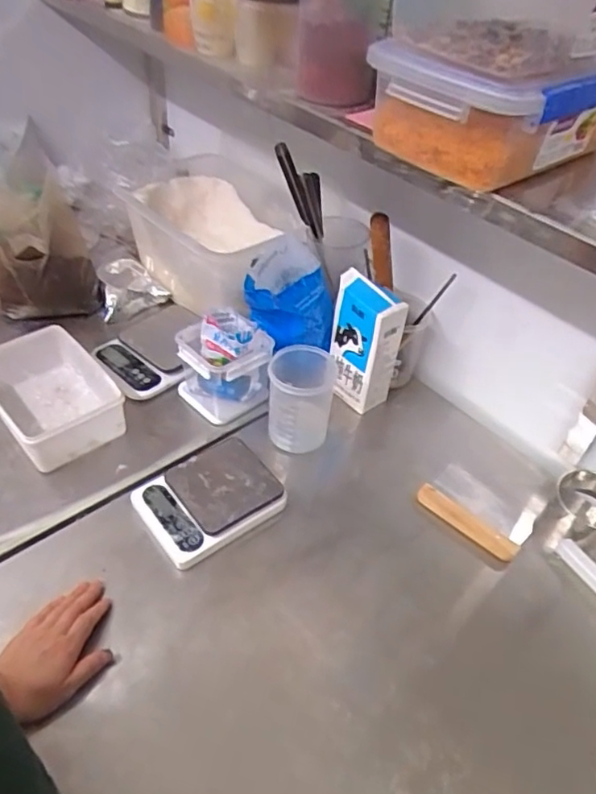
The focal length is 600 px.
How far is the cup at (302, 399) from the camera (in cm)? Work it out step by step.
Edges: (302, 345), (302, 454)
True span: about 16.3 cm
Apparent span = 454 - 345 = 109 px
Distance from the camera = focal length * true span / apparent span = 600 * 16.3 / 109 = 89.7 cm
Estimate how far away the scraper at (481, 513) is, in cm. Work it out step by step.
Edges: (422, 485), (519, 550)
True span: about 16.7 cm
Apparent span = sqrt((519 - 422)^2 + (550 - 485)^2) = 117 px
Distance from the camera = focal length * true span / apparent span = 600 * 16.7 / 117 = 85.6 cm
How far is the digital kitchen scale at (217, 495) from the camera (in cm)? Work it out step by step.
Edges: (153, 537), (268, 468)
True span: about 18.2 cm
Apparent span = sqrt((268 - 153)^2 + (537 - 468)^2) = 134 px
Distance from the camera = focal length * true span / apparent span = 600 * 18.2 / 134 = 81.5 cm
